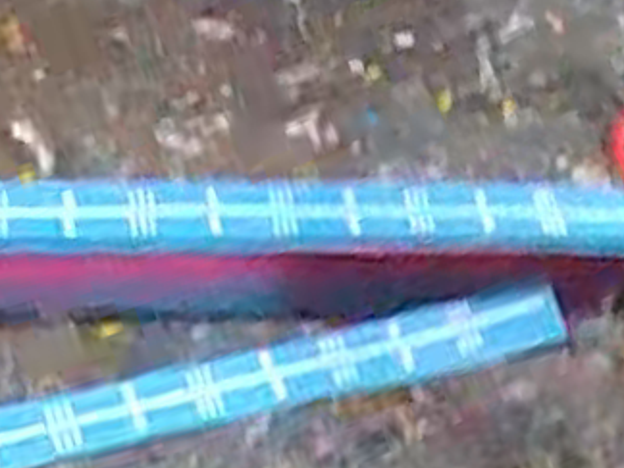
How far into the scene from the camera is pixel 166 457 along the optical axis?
57.8cm

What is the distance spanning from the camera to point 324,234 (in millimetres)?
619

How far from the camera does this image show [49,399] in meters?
0.584

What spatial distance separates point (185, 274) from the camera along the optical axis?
0.611 meters

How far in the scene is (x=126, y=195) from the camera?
603 millimetres

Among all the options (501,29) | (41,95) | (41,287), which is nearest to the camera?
(41,287)

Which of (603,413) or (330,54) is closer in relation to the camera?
(603,413)

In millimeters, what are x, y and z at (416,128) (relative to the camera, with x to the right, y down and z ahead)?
(56, -57, 748)

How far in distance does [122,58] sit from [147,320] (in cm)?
20.1

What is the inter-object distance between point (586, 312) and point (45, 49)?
0.322m

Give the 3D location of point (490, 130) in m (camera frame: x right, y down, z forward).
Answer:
(0.096, -0.056, 0.753)

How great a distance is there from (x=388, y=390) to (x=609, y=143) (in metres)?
0.217

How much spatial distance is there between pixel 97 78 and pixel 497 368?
0.274m

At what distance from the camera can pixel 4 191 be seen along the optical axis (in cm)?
59.7

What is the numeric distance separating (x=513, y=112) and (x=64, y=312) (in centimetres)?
29.0

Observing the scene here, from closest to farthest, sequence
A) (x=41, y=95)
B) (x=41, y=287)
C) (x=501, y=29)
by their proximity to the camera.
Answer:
1. (x=41, y=287)
2. (x=41, y=95)
3. (x=501, y=29)

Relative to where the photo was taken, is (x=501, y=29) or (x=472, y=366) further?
(x=501, y=29)

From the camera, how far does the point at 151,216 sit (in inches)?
23.79

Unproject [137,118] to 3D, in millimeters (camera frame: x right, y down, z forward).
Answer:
(-92, -61, 732)

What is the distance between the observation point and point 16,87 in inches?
28.33

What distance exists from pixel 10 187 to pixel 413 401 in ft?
0.652

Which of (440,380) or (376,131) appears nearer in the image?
(440,380)

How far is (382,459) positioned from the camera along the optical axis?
589 millimetres
